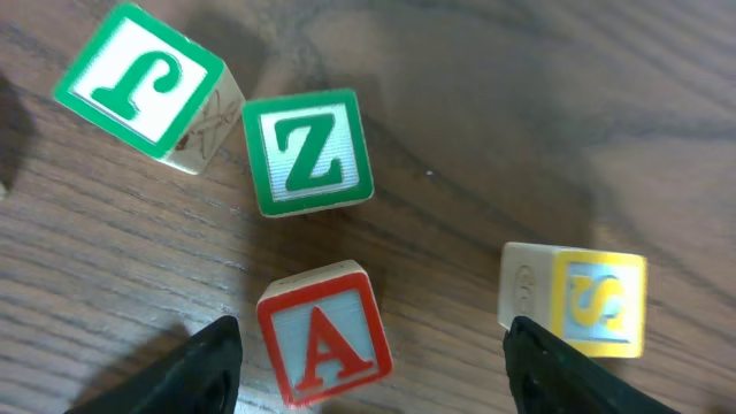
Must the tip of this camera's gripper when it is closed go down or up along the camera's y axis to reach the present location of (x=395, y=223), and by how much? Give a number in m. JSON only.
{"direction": "up", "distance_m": 0.028}

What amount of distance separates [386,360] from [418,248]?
0.145ft

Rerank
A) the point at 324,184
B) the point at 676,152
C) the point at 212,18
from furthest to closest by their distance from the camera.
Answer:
the point at 676,152 > the point at 212,18 > the point at 324,184

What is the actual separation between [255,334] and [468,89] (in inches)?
4.41

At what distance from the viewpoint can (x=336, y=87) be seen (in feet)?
0.420

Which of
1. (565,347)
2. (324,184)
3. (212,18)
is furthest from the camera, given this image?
(212,18)

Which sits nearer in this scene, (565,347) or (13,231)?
(565,347)

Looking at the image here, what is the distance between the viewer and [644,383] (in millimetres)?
141

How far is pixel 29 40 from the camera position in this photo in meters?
0.114

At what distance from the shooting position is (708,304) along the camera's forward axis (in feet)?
0.481

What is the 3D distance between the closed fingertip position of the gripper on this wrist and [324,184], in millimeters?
41

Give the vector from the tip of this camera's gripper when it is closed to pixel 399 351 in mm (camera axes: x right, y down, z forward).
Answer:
(11, 16, 32)

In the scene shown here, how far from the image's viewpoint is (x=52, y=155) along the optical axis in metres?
0.114

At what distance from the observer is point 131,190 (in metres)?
0.117

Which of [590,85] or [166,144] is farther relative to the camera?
[590,85]

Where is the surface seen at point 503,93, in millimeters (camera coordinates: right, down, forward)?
(49, -42, 137)

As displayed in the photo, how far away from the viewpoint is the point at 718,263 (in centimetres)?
14.8

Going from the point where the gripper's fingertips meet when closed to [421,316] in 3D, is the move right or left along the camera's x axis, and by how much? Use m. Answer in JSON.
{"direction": "right", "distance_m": 0.018}

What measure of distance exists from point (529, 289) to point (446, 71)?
3.13 inches

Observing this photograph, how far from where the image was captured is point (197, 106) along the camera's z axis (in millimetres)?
92

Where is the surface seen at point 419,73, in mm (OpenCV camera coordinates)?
(17, -48, 133)

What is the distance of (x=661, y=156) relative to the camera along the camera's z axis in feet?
0.480

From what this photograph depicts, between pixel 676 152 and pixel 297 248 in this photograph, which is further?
pixel 676 152

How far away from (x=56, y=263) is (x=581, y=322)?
0.157 metres

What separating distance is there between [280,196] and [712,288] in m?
0.171

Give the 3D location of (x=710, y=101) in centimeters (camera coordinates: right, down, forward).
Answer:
(13.8, -4.3, 15.1)
